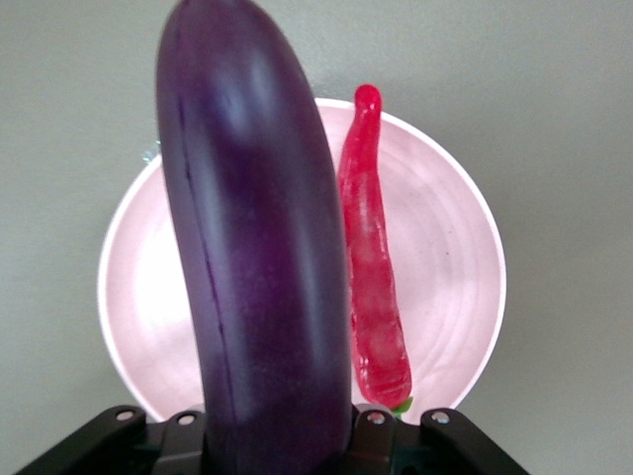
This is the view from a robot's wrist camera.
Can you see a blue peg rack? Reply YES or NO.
NO
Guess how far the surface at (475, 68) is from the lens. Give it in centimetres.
~18.9 centimetres
